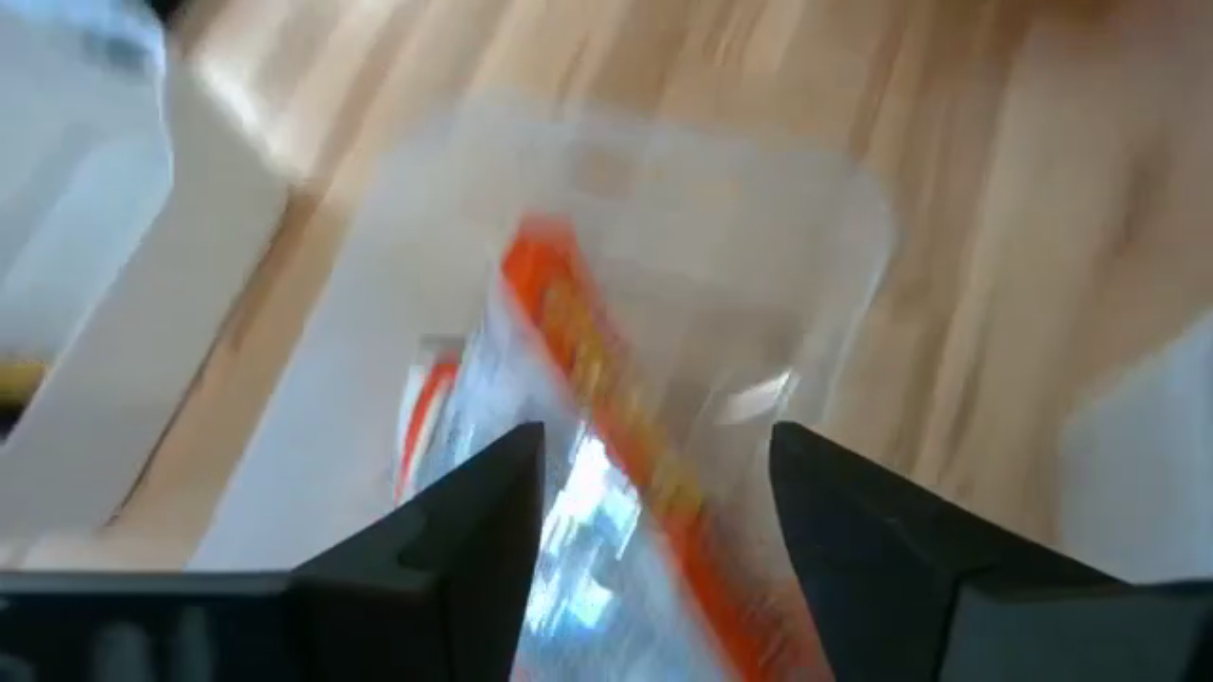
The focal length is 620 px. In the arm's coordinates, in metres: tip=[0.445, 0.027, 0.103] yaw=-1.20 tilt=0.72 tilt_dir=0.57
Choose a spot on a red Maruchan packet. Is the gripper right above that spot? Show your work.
Red Maruchan packet: at (635, 455)
Where the gripper would land: (675, 469)
Gap right in the picture ≈ -0.007 m
Gap up in the picture ≈ 0.003 m
Picture right, in the arm's axes = (cos(yaw), sin(yaw)) = (cos(-1.20), sin(-1.20)) = (0.362, -0.932)
Picture up, in the arm's axes = (-sin(yaw), cos(yaw)) = (0.932, 0.362)
Move = gap right * picture right + gap up * picture up = -0.007 * (0.362, -0.932) + 0.003 * (0.932, 0.362) = (0.000, 0.008) m
New position = tip + move = (0.445, 0.027) + (0.000, 0.008) = (0.445, 0.035) m
Distance to move = sqrt(0.000^2 + 0.008^2) = 0.008 m
Lined up (within 0.02 m)? 0.008 < 0.02, so yes
